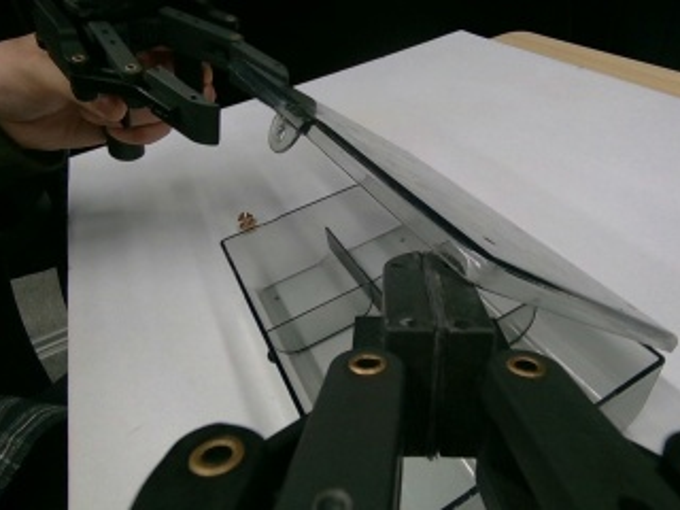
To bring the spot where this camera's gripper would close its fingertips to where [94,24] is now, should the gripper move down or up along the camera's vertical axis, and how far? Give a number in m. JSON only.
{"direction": "up", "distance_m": 0.126}

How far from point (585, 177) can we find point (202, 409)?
0.290m

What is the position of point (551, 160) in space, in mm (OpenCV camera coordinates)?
(162, -72, 342)

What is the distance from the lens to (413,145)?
15.64 inches

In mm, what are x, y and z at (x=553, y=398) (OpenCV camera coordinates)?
(28, 19, 59)

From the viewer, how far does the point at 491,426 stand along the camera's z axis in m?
0.068

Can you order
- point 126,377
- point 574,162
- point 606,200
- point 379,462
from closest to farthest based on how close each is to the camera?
point 379,462, point 126,377, point 606,200, point 574,162

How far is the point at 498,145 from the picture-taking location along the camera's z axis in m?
0.372

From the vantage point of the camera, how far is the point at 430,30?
1043 mm

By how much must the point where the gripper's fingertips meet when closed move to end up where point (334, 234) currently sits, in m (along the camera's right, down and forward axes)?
(-0.020, -0.019, 0.179)

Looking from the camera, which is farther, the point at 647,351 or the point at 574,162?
the point at 574,162

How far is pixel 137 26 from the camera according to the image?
0.270 m

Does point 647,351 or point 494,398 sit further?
point 647,351

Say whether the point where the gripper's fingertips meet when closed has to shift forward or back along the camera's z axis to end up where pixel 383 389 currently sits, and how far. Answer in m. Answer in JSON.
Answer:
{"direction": "back", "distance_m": 0.048}

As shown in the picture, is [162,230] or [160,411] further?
[162,230]

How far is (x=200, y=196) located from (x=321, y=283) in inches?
6.67

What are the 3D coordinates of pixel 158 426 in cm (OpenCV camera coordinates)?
(-8.9, 8.4, 23.4)

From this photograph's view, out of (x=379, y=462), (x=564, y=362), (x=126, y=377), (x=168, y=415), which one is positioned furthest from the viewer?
(x=126, y=377)

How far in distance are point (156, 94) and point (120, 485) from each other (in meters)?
0.183

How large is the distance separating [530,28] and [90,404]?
1.392 metres

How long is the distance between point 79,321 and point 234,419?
146 mm

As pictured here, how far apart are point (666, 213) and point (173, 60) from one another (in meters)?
0.322

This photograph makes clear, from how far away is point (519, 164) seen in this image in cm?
34.5

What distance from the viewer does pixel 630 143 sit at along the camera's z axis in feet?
1.117

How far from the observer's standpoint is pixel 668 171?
0.307 meters

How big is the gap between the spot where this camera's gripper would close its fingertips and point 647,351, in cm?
11.2

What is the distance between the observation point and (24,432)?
283mm
